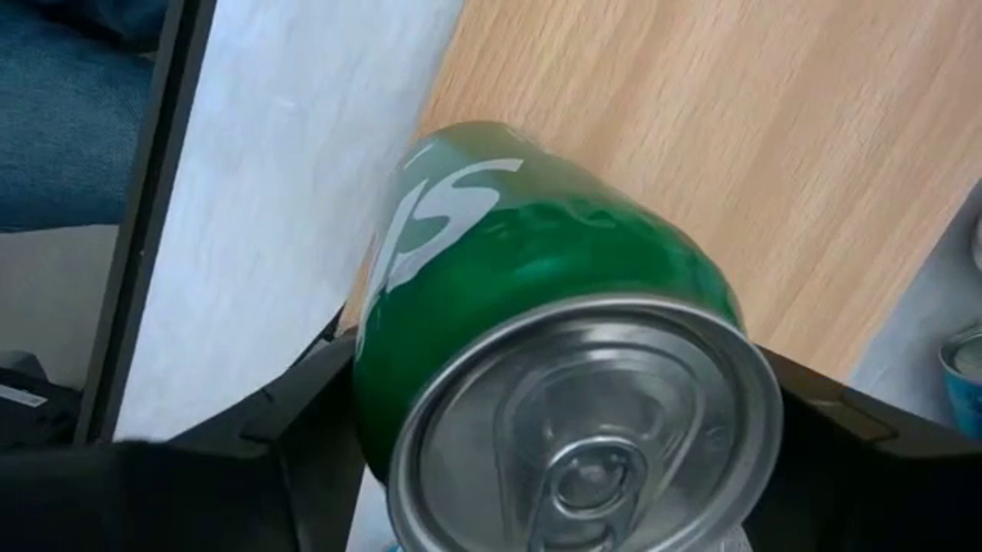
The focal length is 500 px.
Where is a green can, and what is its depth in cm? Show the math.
Location: (568, 393)
Edge pixels: (359, 336), (744, 336)
Apparent size = 744 − 359 = 385 px
Physical size ≈ 6.1 cm
Distance = focal length × physical size ÷ apparent size = 500 × 6.1 ÷ 385 = 7.9 cm
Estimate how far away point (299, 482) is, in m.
0.079
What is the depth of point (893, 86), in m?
0.172
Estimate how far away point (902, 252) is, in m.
0.185
